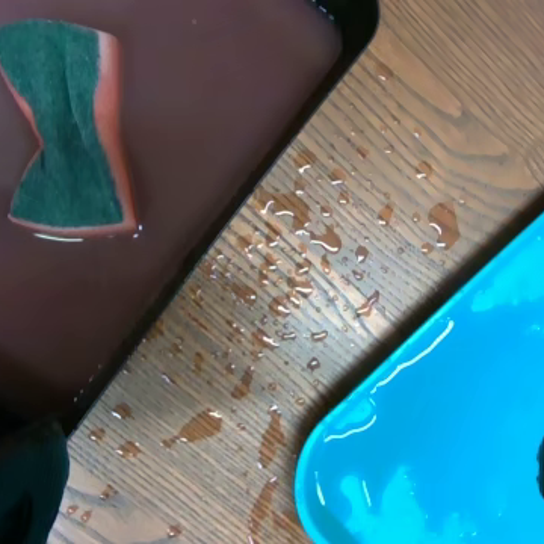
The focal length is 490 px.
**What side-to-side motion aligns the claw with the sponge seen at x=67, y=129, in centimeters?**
10.4 cm to the left

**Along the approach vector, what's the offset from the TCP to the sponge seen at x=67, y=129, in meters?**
0.149 m

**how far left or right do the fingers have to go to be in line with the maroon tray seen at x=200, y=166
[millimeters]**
54 mm to the left

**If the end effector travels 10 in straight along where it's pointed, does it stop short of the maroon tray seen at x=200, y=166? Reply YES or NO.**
NO

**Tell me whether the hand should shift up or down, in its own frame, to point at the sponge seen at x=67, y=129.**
up

